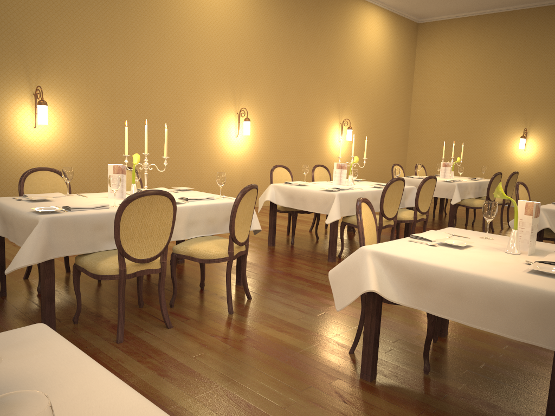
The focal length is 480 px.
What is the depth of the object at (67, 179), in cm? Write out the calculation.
Edge pixels: (67, 166), (67, 194)
Actual size ≈ 22.6 cm
Apparent size = 194 - 166 = 28 px
Depth = focal length × actual size / apparent size = 480 × 22.6 / 28 = 387.4 cm
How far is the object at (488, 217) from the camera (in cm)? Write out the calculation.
Edge pixels: (490, 200), (487, 239)
Actual size ≈ 23.8 cm
Apparent size = √((490 - 487)² + (239 - 200)²) = 39 px
Depth = focal length × actual size / apparent size = 480 × 23.8 / 39 = 292.9 cm
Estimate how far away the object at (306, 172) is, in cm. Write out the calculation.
Edge pixels: (304, 164), (304, 182)
Actual size ≈ 22.9 cm
Apparent size = 182 - 164 = 18 px
Depth = focal length × actual size / apparent size = 480 × 22.9 / 18 = 610.7 cm
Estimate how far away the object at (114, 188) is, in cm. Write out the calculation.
Edge pixels: (114, 174), (114, 207)
Actual size ≈ 23.6 cm
Apparent size = 207 - 174 = 33 px
Depth = focal length × actual size / apparent size = 480 × 23.6 / 33 = 343.3 cm
